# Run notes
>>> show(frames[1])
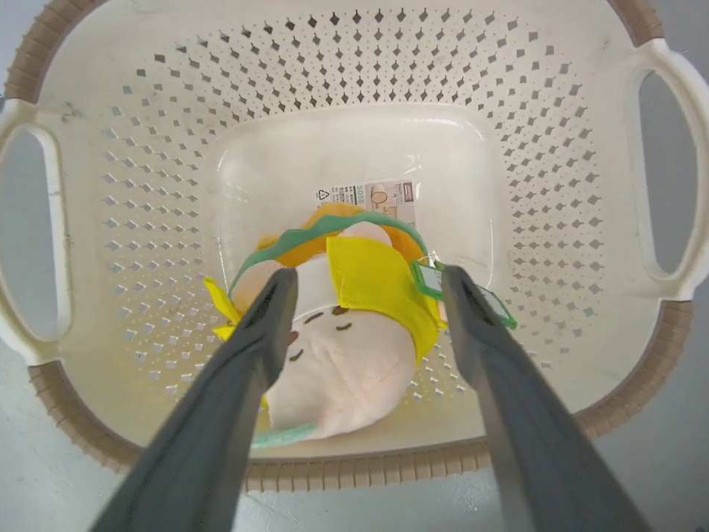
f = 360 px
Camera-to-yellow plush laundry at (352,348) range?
approx. 0.154 metres

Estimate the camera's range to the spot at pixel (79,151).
approx. 0.193 metres

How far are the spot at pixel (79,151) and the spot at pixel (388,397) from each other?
approx. 0.202 metres

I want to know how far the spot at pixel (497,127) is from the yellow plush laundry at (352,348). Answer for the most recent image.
approx. 0.221 metres

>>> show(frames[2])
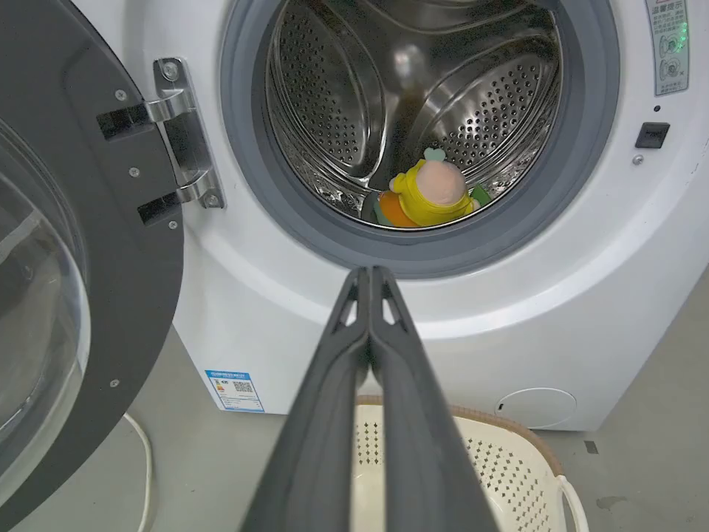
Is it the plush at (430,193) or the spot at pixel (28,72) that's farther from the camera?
the plush at (430,193)

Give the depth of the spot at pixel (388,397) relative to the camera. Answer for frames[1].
approx. 0.158 metres

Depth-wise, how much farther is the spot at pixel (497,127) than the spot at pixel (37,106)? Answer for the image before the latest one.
approx. 0.106 metres

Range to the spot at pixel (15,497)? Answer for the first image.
approx. 0.338 metres

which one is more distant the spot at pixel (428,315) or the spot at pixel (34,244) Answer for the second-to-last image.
the spot at pixel (34,244)

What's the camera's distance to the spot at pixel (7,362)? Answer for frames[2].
approx. 0.290 metres

